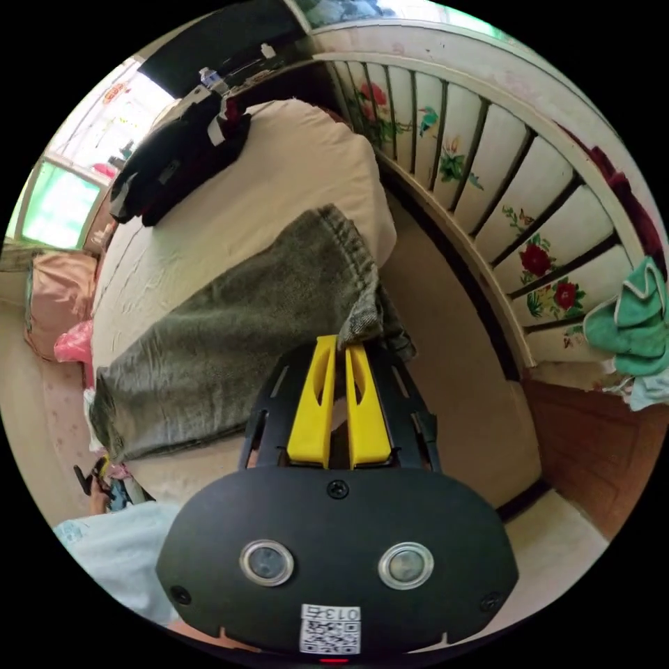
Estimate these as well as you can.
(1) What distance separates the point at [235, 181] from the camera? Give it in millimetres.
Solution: roughly 249 millimetres
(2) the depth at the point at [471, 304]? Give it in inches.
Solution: roughly 32.5 inches
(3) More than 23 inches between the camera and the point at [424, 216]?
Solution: yes
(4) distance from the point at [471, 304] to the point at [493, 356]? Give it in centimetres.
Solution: roughly 28.2 centimetres
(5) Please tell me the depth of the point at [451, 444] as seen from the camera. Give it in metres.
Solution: roughly 0.830 metres
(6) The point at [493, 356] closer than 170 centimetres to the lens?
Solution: yes
